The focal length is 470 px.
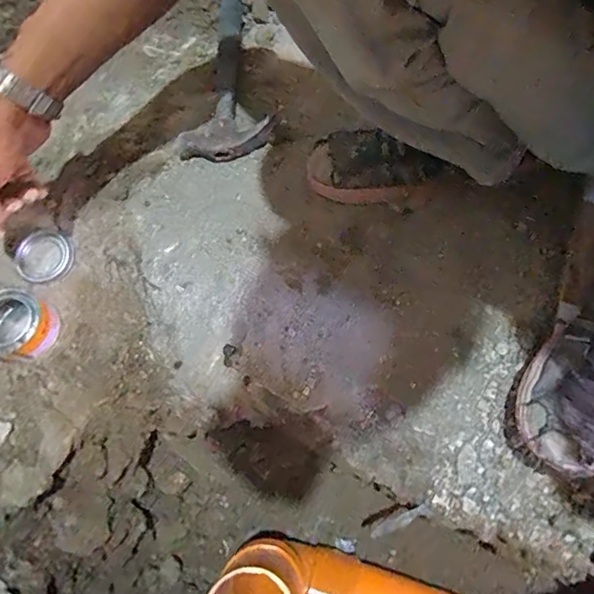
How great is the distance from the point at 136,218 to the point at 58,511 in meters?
0.321

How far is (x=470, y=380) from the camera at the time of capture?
471mm

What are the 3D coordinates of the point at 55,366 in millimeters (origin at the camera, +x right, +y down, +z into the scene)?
(-255, 71, 533)

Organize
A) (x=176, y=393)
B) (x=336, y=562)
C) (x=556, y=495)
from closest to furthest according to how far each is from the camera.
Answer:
1. (x=556, y=495)
2. (x=176, y=393)
3. (x=336, y=562)

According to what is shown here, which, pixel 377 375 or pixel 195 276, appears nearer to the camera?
pixel 377 375

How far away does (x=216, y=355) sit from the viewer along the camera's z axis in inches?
20.02

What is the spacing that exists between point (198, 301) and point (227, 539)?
1.100 ft

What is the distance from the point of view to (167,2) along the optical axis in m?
0.409

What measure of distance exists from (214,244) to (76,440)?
248 millimetres

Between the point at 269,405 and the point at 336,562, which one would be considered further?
the point at 336,562

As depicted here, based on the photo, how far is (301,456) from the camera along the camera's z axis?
2.001 feet

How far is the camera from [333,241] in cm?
53.5

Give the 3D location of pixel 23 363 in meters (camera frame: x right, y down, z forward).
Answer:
(-0.289, 0.067, 0.535)

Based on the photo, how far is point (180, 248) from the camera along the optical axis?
1.816 ft

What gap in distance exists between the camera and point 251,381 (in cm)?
49.8

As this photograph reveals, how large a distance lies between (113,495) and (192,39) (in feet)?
1.967

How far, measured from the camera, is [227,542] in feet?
2.154

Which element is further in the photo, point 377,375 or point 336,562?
point 336,562

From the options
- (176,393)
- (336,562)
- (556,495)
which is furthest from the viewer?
(336,562)

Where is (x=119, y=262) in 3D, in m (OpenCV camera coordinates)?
(-0.203, -0.043, 0.558)

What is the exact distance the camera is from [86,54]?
1.342ft

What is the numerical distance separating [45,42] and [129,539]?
1.739 feet

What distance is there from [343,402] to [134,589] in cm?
35.7
